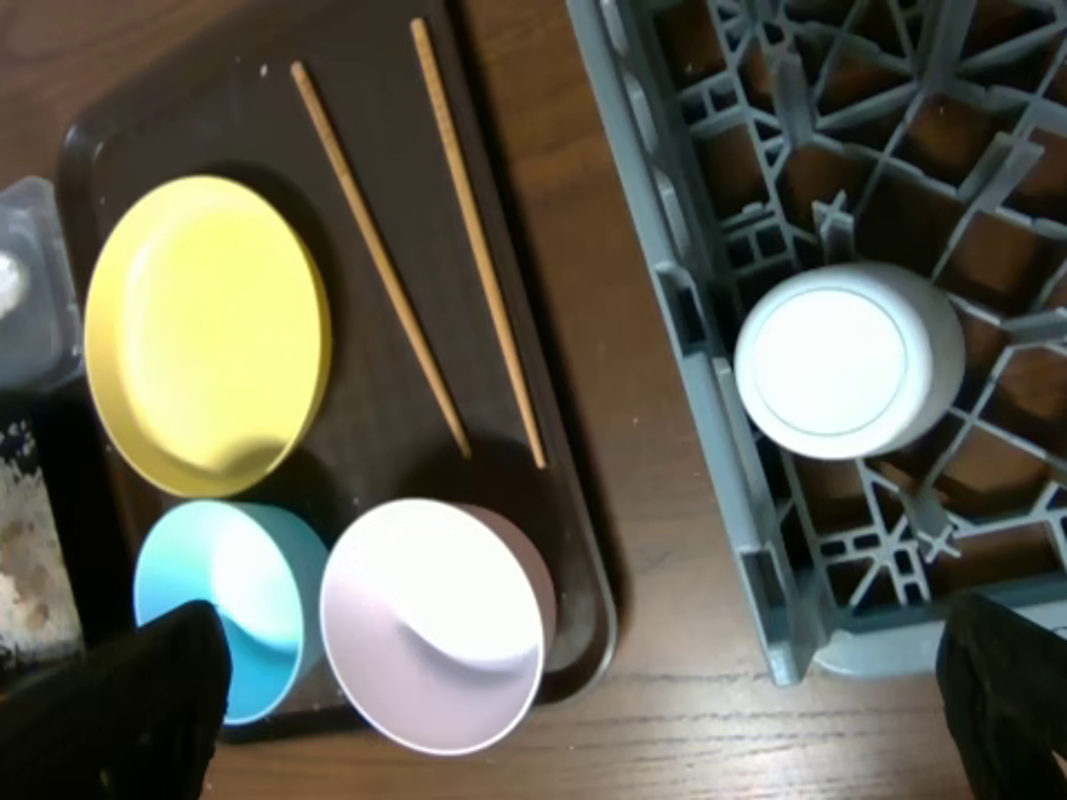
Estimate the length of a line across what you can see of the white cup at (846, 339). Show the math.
Physical size ≈ 5.5 cm
Edges: (836, 268), (863, 453)
Size in the image = √((863 − 836)² + (453 − 268)²) = 187 px
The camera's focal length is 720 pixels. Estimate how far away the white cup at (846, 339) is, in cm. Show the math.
Distance = focal length × physical size / size in the image = 720 × 5.5 / 187 = 21.2 cm
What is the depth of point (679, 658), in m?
0.340
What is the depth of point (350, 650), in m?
0.359
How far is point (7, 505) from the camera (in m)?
0.505
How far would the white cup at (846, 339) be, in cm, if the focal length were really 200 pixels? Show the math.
Distance = focal length × physical size / size in the image = 200 × 5.5 / 187 = 5.9 cm
